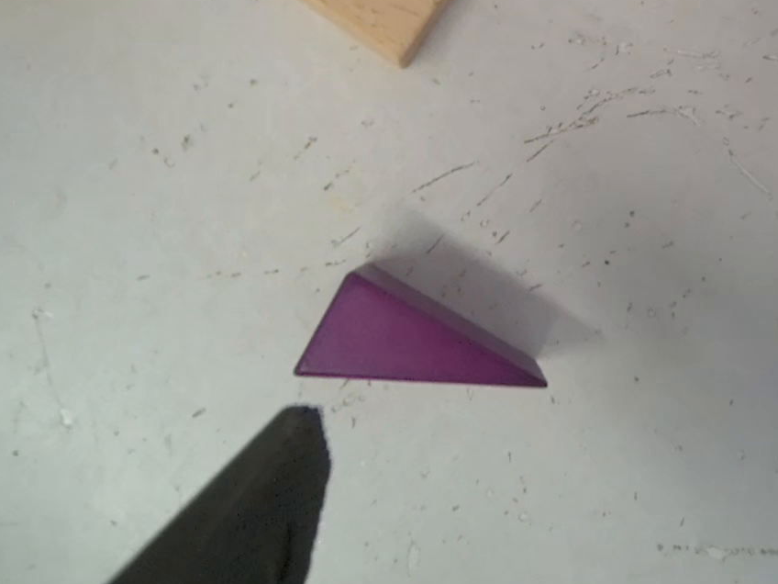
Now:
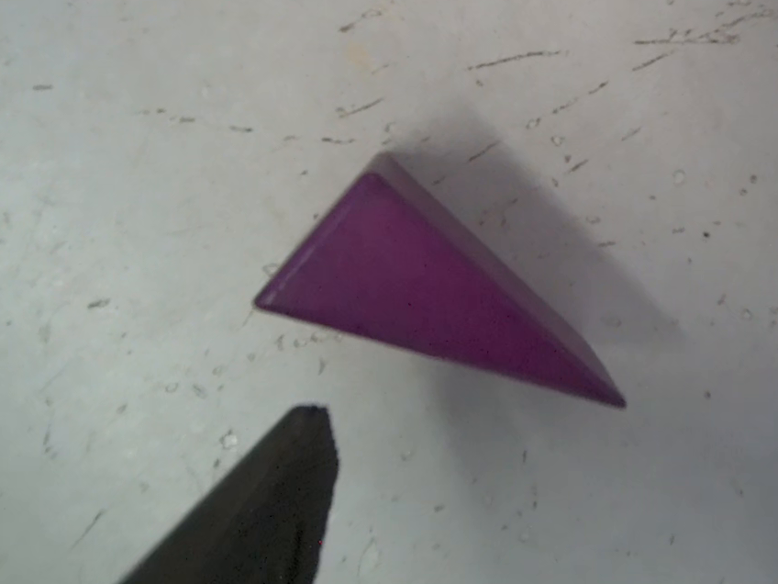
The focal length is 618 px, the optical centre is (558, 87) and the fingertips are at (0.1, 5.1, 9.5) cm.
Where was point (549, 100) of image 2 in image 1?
[473, 197]
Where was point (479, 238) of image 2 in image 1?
[443, 304]
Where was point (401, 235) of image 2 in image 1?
[379, 308]
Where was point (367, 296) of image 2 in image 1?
[364, 351]
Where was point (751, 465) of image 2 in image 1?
[684, 425]
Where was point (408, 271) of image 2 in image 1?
[389, 330]
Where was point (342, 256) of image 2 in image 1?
[343, 329]
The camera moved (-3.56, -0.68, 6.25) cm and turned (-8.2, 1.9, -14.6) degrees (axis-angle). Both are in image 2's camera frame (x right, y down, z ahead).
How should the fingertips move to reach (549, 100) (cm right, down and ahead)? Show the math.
Match in image 1: (473, 197)
Lens distortion: small
With the camera's turn undone = (473, 197) rotated by (8.2, -1.9, 14.6) degrees = (440, 81)
Disparity in x = 440 - 549 = -109 px
Pixels from centre = 440 - 558 = -118 px
Depth = (focal length * move right - pixels from centre * move ahead) / disparity = (618 * (-3.56) - (-118) * 6.25) / (-109) = (-2200.08 - (-737.5)) / (-109) = -1462.58 / (-109) = 13.4 cm
Right of the camera = (x - centre x) * depth / focal length = (549 - 558) * 13.4 / 618 = -0.2 cm
Down from the camera = (y - centre y) * depth / focal length = (100 - 87) * 13.4 / 618 = 0.3 cm
From the fingertips = (right, down, depth) - fingertips = (-0.2, 0.3, 13.4) - (0.1, 5.1, 9.5) = (-0.3, -4.8, 3.9) cm
Between the fingers? no
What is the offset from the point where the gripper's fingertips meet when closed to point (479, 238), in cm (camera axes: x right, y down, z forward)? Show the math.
Match in image 1: (443, 304)
Lens distortion: small
With the camera's turn undone = (443, 304) rotated by (8.2, -1.9, 14.6) degrees = (388, 174)
Disparity in x = 388 - 479 = -91 px
Pixels from centre = 388 - 558 = -170 px
Depth = (focal length * move right - pixels from centre * move ahead) / disparity = (618 * (-3.56) - (-170) * 6.25) / (-91) = (-2200.08 - (-1062.5)) / (-91) = -1137.58 / (-91) = 12.5 cm
Right of the camera: about -1.6 cm
Down from the camera: about 2.8 cm
From the fingertips = (right, down, depth) - fingertips = (-1.6, 2.8, 12.5) - (0.1, 5.1, 9.5) = (-1.7, -2.3, 3.0) cm
Between the fingers? no
